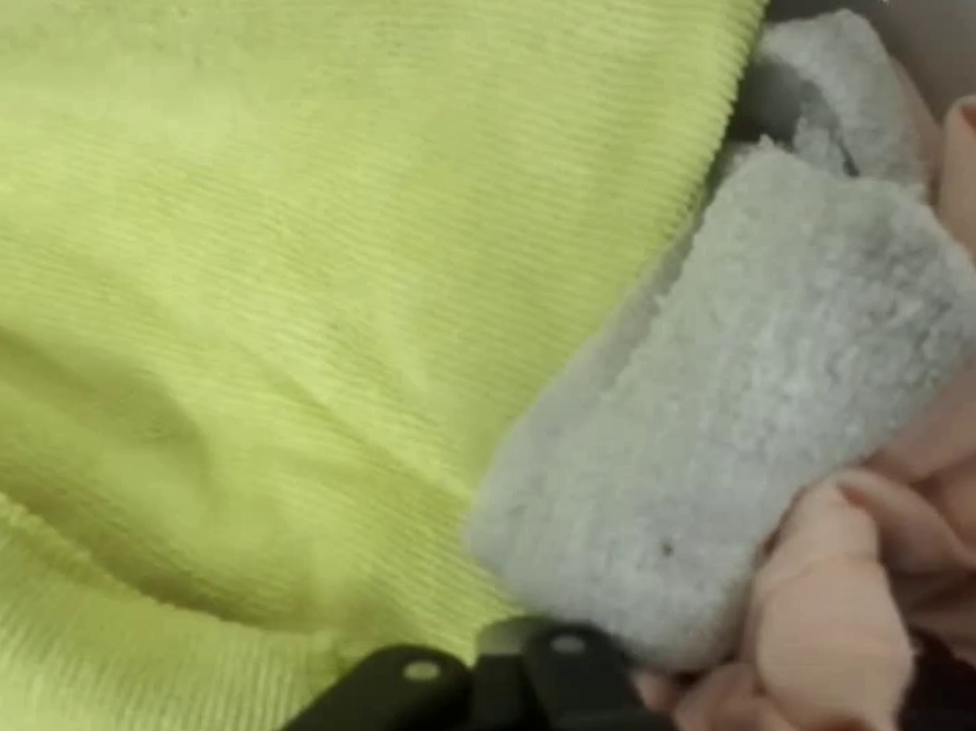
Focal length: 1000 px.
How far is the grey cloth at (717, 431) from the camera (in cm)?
14.1
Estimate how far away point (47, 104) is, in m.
0.169
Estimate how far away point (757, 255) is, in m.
0.131
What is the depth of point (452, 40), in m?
0.148
